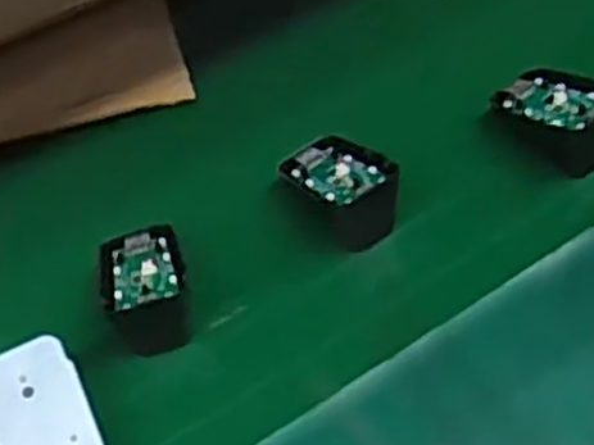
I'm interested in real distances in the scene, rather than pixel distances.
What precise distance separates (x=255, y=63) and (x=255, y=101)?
0.121ft

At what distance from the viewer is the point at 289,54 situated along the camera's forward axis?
1.985 ft

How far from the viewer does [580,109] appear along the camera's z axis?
20.17 inches

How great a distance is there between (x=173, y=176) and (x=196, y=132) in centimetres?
3.7

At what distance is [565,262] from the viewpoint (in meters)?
0.474

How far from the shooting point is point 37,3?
0.651m

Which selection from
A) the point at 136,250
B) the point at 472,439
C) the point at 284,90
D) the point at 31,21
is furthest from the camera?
the point at 31,21

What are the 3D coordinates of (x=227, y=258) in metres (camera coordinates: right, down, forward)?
(-0.038, 0.020, 0.516)

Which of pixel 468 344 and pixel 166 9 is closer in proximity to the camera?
pixel 468 344

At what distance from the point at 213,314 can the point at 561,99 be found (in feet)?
0.728

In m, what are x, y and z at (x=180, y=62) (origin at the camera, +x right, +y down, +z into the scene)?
(-0.075, -0.103, 0.621)

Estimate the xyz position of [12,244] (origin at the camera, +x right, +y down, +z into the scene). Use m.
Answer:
(-0.163, 0.013, 0.546)

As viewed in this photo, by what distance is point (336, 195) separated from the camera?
0.496 m

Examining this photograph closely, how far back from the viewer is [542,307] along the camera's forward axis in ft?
1.520

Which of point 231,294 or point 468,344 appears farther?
point 231,294

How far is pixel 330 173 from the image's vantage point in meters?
0.515

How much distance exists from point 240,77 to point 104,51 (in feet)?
0.316

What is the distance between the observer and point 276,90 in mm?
585

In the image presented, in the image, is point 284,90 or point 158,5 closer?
point 284,90

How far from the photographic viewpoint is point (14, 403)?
0.431 meters

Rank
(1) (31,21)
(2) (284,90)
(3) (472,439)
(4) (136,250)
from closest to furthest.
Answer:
(3) (472,439) < (4) (136,250) < (2) (284,90) < (1) (31,21)

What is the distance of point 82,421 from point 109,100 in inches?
9.70

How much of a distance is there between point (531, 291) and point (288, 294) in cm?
12.3
